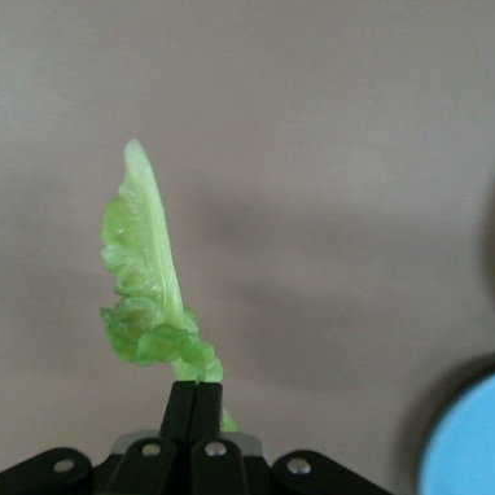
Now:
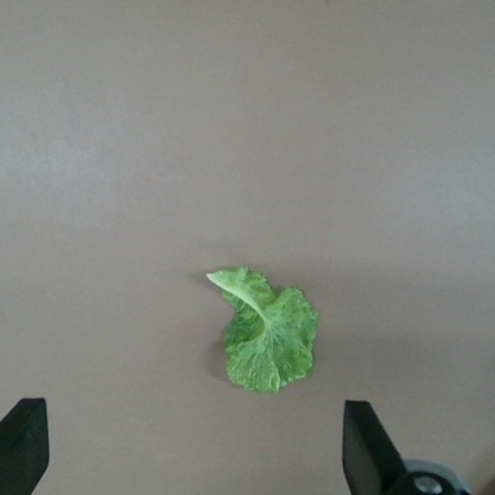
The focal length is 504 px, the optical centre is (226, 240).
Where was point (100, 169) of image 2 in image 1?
out of view
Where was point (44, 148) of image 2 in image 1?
out of view
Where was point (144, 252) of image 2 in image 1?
out of view
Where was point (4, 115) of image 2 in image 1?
out of view
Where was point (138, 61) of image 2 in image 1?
out of view
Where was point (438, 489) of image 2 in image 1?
on the gripper
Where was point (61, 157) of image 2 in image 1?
out of view
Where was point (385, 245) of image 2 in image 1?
[222, 228]
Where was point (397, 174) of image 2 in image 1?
[251, 110]
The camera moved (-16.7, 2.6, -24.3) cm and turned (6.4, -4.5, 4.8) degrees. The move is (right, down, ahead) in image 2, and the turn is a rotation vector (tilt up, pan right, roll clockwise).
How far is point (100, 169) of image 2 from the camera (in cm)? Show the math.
In image 1: out of view, so can't triangulate
Depth by eye ≈ 58.6 cm
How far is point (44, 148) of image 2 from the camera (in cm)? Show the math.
In image 1: out of view, so can't triangulate
Depth by eye ≈ 58.0 cm
